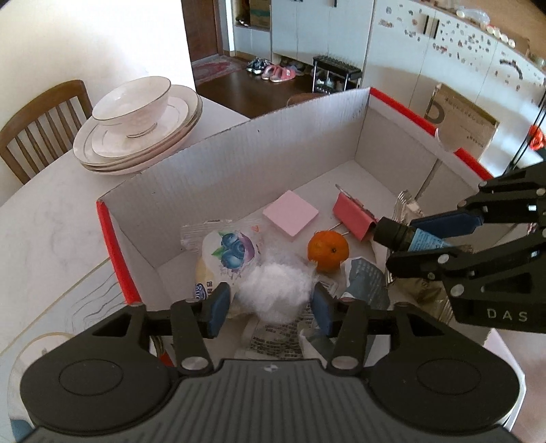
**Question:** Which one is closer up, the cotton ball at (275, 291) or the bowl at (116, 109)?
**Answer:** cotton ball

**Question:** What's the cotton ball at (275, 291)'s width, in m? Leave out the unit.
**Answer:** 0.039

**Question:** What does the orange ball at (328, 246) measure across, in m? Leave out the unit.
**Answer:** 0.035

**Question:** please estimate depth for the orange ball at (328, 246)
(in m) Leave out the unit.
**Answer:** 0.209

